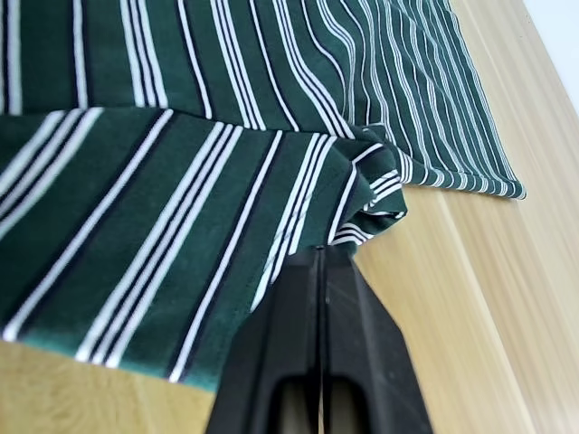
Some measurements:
I want to know how far pixel (30, 153) is from the camera.
about 89 millimetres

Report the depth value at pixel (163, 153).
about 120 millimetres

What's the depth of pixel (500, 319) in this frame?
about 241 millimetres

Tell me: pixel (175, 271) or pixel (442, 189), which is nearer the camera?
pixel (175, 271)

Camera-to-pixel (289, 228) range?
about 117 millimetres

Is the camera more than 200 millimetres away from pixel (42, 160)?
no

